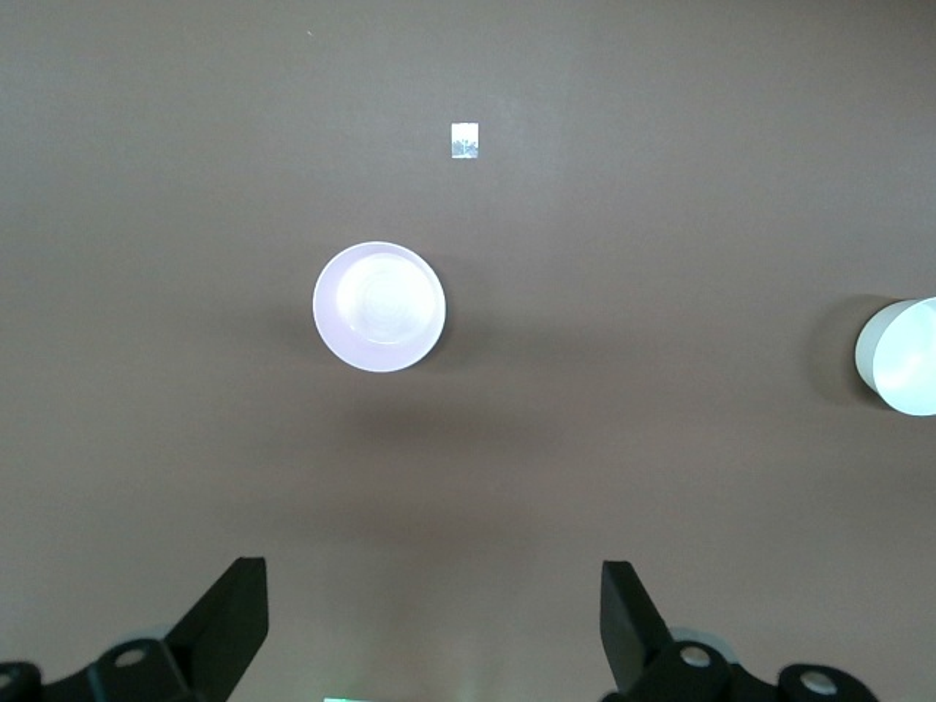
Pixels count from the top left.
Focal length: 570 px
lateral/vertical alignment correction for the pink bowl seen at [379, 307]
Answer in a sentence.
Answer: Move 8.2 cm left and 7.6 cm up to align with the pink bowl.
How far in the gripper's pointing direction does the pink bowl lie beyond the fingertips? Tell me briefly.
Answer: Approx. 40.2 cm.
